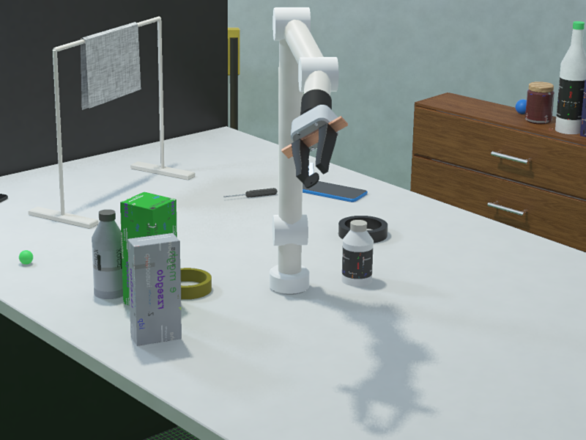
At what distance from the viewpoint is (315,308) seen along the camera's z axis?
2.34m

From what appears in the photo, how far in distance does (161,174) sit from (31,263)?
0.58 meters

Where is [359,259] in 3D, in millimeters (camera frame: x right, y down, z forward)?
(122, 72, 2420)

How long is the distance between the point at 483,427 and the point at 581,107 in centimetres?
182.2

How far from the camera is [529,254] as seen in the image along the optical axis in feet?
8.54

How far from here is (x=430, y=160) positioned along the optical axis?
153.56 inches

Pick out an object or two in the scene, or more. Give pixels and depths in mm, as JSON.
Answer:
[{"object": "ball", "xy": [26, 257], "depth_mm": 2502}, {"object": "bottle", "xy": [107, 257], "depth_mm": 2341}]

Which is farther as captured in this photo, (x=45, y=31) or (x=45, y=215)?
(x=45, y=31)

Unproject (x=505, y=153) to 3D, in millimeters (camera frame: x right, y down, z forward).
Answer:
(596, -186, 3705)

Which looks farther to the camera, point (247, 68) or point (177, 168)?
point (247, 68)

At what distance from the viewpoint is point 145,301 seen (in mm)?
2168

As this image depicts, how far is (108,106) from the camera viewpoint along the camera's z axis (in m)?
3.17

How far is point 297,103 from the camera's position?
2.31m

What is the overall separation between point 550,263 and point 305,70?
27.95 inches

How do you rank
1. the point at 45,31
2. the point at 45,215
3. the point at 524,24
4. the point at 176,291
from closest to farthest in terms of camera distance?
the point at 176,291 → the point at 45,215 → the point at 45,31 → the point at 524,24

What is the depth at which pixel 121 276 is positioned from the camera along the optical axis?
236.6 centimetres

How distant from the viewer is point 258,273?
2.49 meters

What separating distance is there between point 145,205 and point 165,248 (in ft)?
0.47
